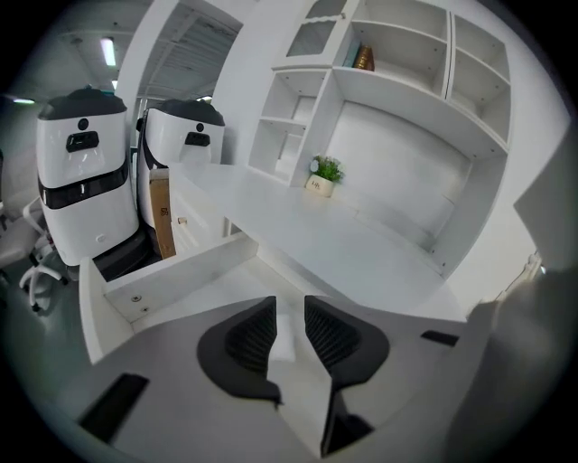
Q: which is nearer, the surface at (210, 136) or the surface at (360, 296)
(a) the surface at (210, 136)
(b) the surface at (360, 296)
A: b
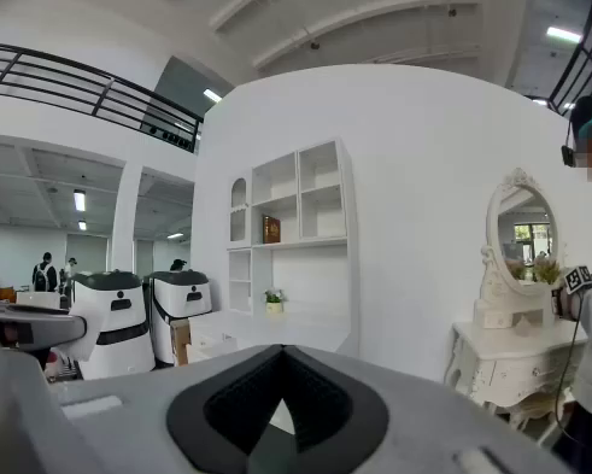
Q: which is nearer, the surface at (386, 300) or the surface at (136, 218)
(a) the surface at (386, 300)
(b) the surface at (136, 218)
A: a
